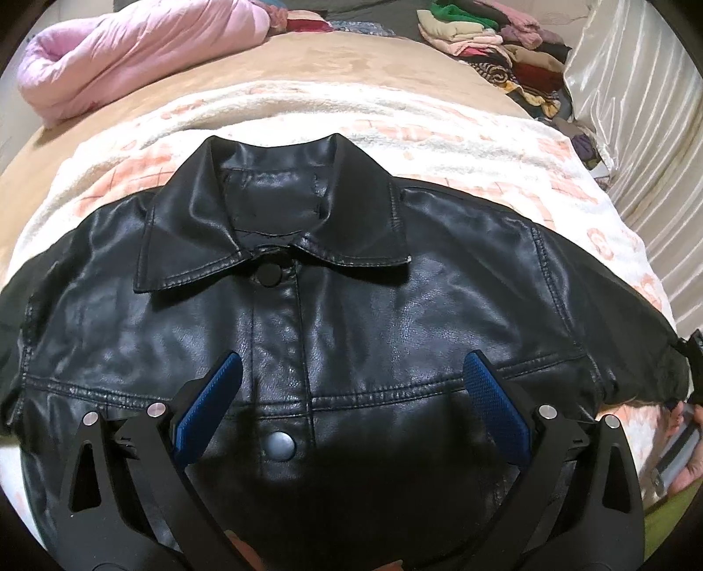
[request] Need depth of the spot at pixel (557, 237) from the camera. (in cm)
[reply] 20.5 centimeters.
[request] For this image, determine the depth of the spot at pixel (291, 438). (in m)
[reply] 0.115 meters.
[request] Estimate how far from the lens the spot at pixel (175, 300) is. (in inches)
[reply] 5.6 inches.
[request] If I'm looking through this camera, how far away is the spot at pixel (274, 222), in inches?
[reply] 6.9 inches.
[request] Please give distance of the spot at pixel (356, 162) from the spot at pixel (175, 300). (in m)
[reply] 0.166 meters.
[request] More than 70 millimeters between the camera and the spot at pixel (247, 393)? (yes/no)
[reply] Yes.
